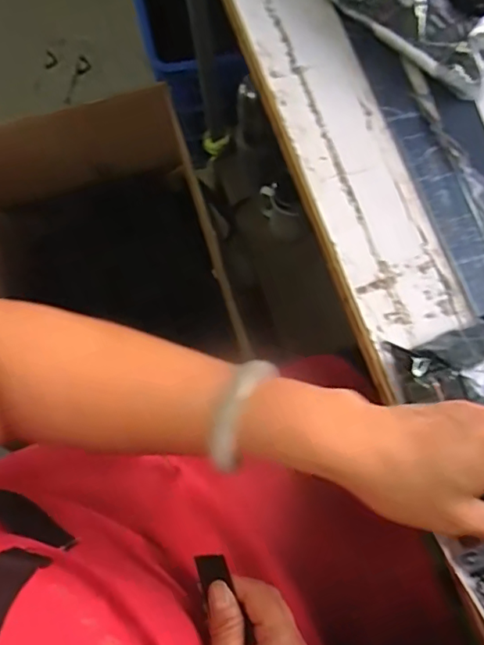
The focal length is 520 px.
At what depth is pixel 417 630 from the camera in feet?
1.36

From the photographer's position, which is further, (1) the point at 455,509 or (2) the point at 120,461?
(2) the point at 120,461

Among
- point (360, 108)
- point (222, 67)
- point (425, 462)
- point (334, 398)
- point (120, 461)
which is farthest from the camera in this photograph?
point (222, 67)

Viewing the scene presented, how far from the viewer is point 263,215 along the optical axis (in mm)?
1090

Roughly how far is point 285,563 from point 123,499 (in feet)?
0.53

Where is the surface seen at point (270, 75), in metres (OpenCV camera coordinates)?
(0.031, -0.220, 0.516)

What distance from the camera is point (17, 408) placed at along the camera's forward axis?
0.30 m

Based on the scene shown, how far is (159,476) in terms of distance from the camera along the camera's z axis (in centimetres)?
39.4

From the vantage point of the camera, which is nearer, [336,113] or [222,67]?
[336,113]

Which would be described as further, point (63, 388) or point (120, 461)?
point (120, 461)

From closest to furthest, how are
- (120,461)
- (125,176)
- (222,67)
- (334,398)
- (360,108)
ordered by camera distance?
(334,398) → (120,461) → (360,108) → (125,176) → (222,67)

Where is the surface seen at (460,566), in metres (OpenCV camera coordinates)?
(0.156, 0.175, 0.339)

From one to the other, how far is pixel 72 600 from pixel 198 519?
11.0 centimetres

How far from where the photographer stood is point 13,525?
36.1 cm

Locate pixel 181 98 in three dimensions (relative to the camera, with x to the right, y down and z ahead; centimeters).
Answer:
(-11.3, -43.8, 114.9)

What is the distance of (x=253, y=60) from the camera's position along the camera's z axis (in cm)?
53.1

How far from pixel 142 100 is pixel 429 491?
2.422 feet

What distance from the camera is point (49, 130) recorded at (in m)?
0.84

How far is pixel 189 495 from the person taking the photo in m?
0.39

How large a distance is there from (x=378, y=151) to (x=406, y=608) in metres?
0.41

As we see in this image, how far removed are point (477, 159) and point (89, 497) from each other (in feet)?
1.40

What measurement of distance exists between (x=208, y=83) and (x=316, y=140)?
718 mm

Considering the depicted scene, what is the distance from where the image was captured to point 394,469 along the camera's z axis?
10.40 inches
